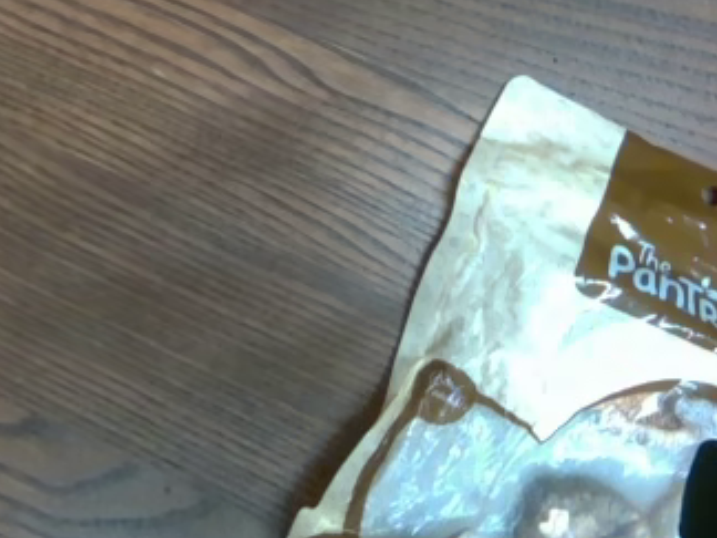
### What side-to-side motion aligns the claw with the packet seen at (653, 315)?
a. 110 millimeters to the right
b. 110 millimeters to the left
a.

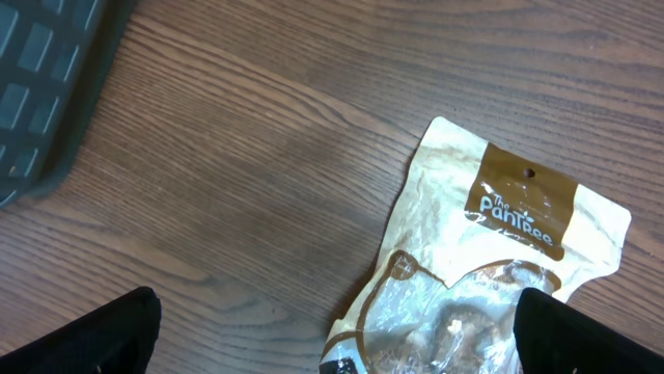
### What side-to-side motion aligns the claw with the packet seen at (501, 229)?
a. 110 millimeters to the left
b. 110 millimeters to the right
b.

